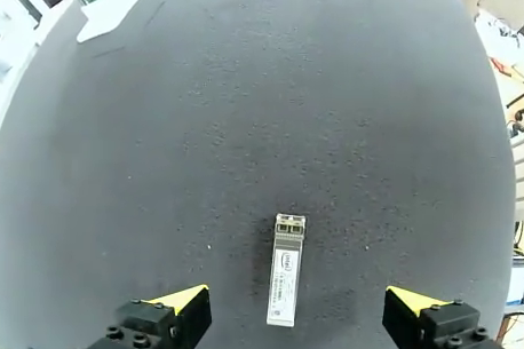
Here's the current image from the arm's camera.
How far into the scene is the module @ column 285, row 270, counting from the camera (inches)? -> about 4.3 inches
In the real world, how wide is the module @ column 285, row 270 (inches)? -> about 0.5 inches
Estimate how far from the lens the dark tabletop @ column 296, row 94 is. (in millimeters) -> about 130 millimeters
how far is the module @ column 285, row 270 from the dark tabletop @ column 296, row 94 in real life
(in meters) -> about 0.097 meters
